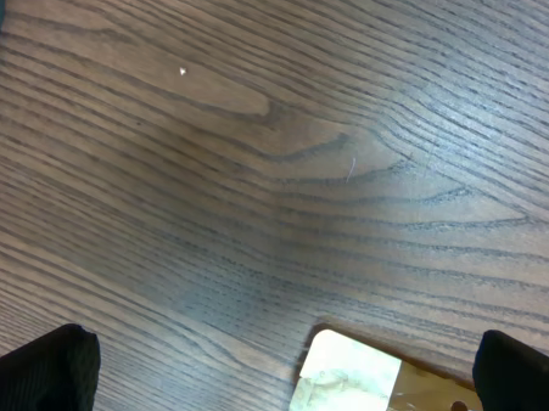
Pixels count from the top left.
Input: How far away does pixel x=233, y=111 sit from the point where this was shot? Round it. Spell it out.
Output: Seven inches
Input: How far is pixel x=435, y=246 away from pixel x=309, y=359? Round it. Spell it out.
Output: Three inches
Input: I'm wondering how far pixel x=313, y=179 is from pixel x=177, y=223. Round it. Spell it out.
Output: Three inches
Input: Is pixel x=68, y=220 in excess of 5.6 inches from the lens?
Output: Yes
Input: Can you measure pixel x=68, y=220 to pixel x=111, y=99? Round it. Spell it out.
Output: Three inches
